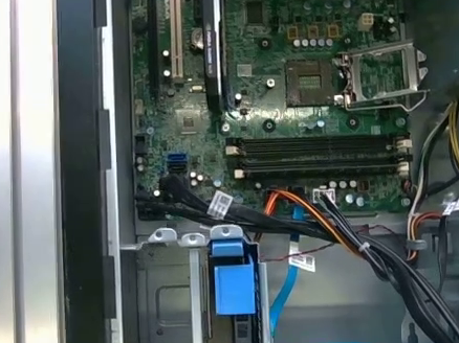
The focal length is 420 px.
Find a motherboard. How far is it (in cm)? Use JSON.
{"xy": [271, 68], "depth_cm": 37.2}
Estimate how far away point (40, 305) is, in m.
0.374
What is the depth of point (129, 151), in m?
0.353
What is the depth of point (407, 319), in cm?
32.2
